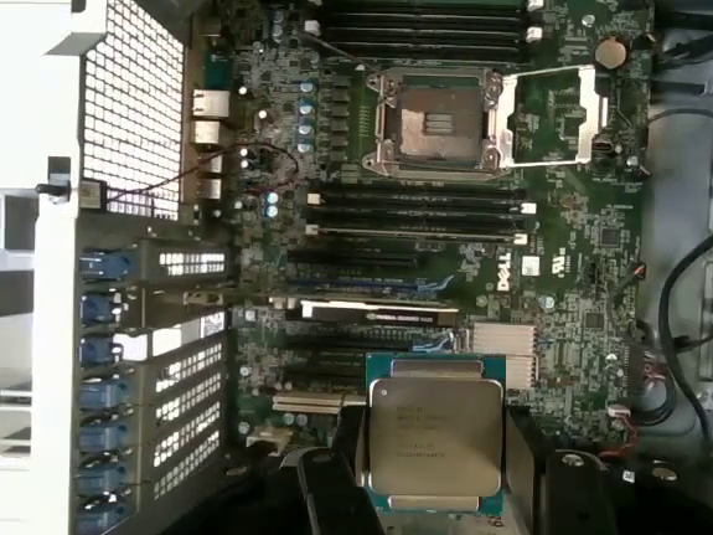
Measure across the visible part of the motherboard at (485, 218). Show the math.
Physical size ≈ 28.8 cm
Endpoints: (230, 218), (640, 218)
Apparent size = 640 - 230 = 410 px
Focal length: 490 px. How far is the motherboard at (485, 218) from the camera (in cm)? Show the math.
Distance from the camera = focal length * physical size / apparent size = 490 * 28.8 / 410 = 34.4 cm
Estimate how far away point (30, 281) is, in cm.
34.2
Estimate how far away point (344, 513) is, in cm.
8.8
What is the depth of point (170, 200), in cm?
30.0
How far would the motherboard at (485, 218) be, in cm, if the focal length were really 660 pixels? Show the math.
Distance from the camera = focal length * physical size / apparent size = 660 * 28.8 / 410 = 46.4 cm
